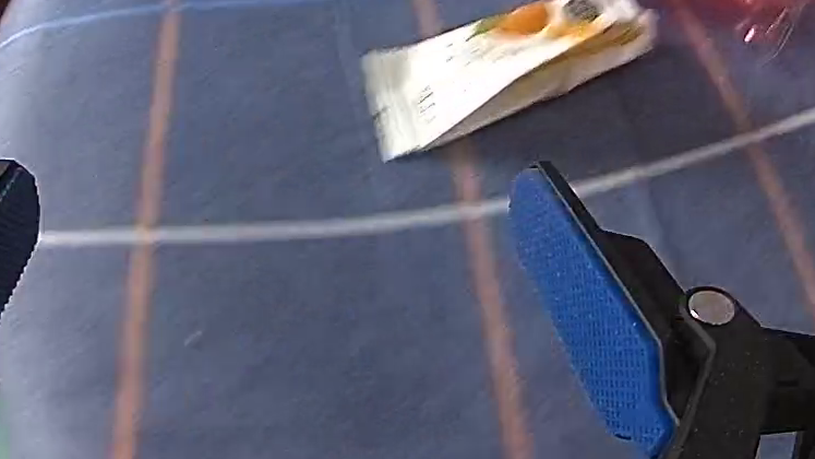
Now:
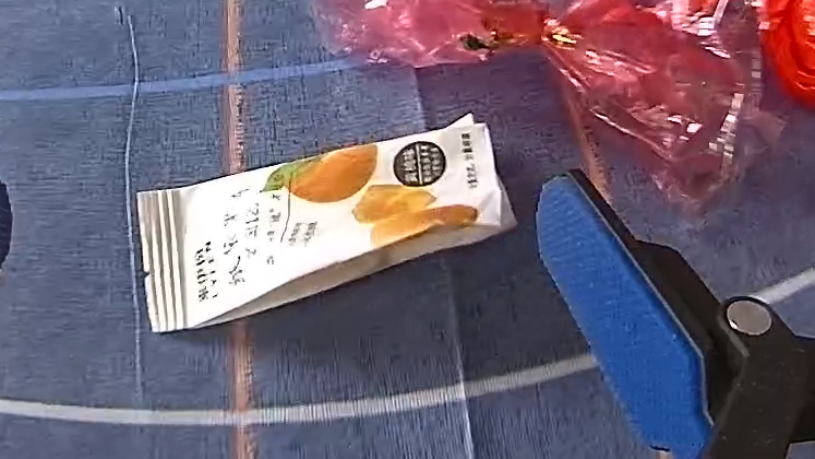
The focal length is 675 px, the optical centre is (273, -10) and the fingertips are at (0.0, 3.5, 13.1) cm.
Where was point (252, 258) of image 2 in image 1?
[467, 85]
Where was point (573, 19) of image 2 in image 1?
out of view
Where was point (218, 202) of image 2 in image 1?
[435, 53]
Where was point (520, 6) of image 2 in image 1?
out of view
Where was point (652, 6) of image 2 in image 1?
out of view
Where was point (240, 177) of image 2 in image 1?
[448, 35]
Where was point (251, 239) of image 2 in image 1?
[465, 72]
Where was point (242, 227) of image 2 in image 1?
[458, 64]
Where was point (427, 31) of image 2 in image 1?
out of view
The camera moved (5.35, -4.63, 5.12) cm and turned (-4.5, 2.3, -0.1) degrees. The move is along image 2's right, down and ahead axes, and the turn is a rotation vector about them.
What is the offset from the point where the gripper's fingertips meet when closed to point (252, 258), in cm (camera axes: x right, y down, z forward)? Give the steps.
Match in image 1: (467, 85)
Lens distortion: small
Without the rotation = (467, 85) rotated by (4.5, -2.3, 0.1) degrees = (436, 31)
Shift in y = 31 - 258 = -227 px
Pixels from centre = 31 - (-10) = 41 px
Depth = (focal length × move down - pixels from centre × move ahead) / shift = (675 × (-4.63) - 41 × 5.12) / (-227) = (-3125.25 - 209.92) / (-227) = -3335.17 / (-227) = 14.7 cm
Right of the camera ≈ -0.5 cm
Down from the camera ≈ 6.2 cm
Offset = (right, down, depth) - fingertips = (-0.5, 6.2, 14.7) - (0.0, 3.5, 13.1) = (-0.5, 2.7, 1.6) cm
Between the fingers? no
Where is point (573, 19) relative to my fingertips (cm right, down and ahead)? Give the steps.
Match in image 1: out of view, so can't triangulate
Estimated depth ≈ 14.8 cm
Right of the camera ≈ 7.1 cm
Down from the camera ≈ 0.7 cm
Offset = (right, down, depth) - fingertips = (7.1, 0.7, 14.8) - (0.0, 3.5, 13.1) = (7.1, -2.8, 1.7) cm
Between the fingers? no
